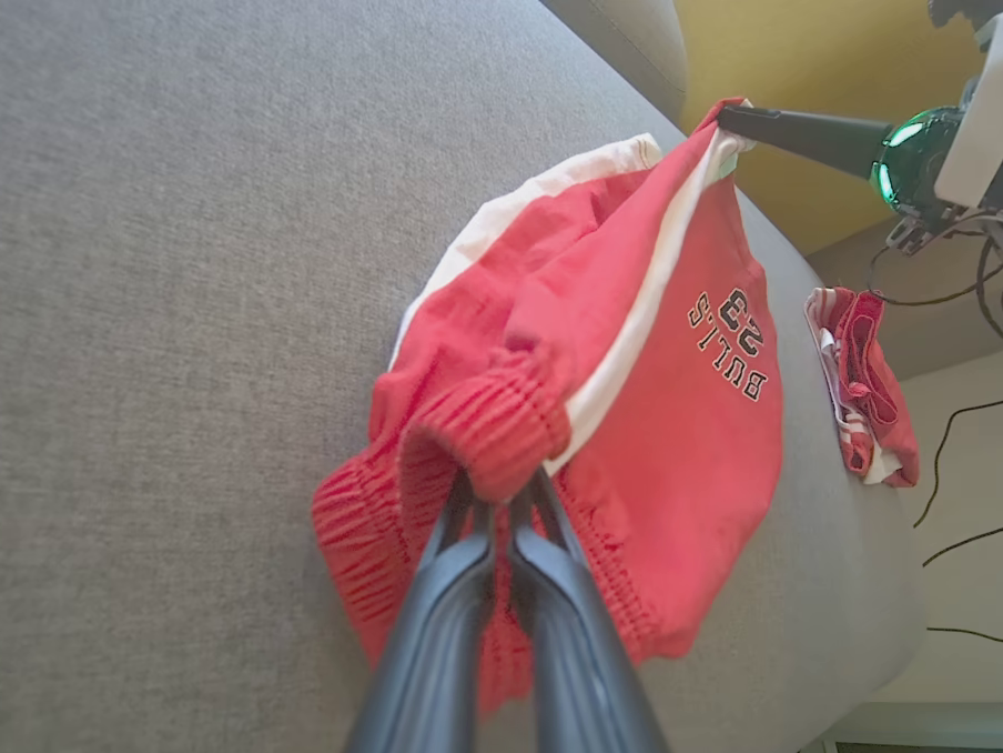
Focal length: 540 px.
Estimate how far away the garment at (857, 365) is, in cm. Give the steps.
Real span ≈ 18.5 cm
Opposite edges: (839, 286), (886, 484)
Span in the image = √((886 - 839)² + (484 - 286)²) = 204 px
Distance = focal length × real span / span in the image = 540 × 18.5 / 204 = 49.0 cm
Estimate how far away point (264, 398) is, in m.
0.133
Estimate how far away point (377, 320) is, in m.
0.160
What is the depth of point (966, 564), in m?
0.802
